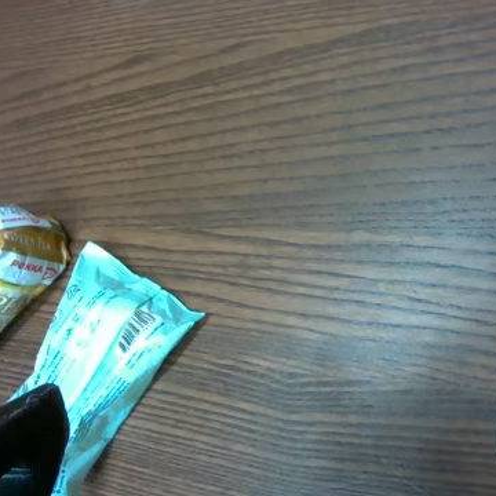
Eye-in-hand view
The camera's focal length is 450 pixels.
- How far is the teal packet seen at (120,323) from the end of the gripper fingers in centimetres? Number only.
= 16.3
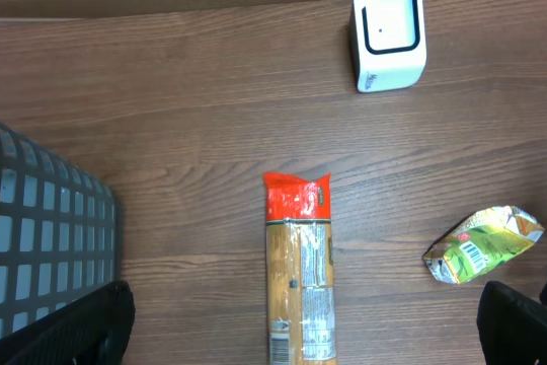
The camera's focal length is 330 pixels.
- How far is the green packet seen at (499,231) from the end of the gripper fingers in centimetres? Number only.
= 40.1
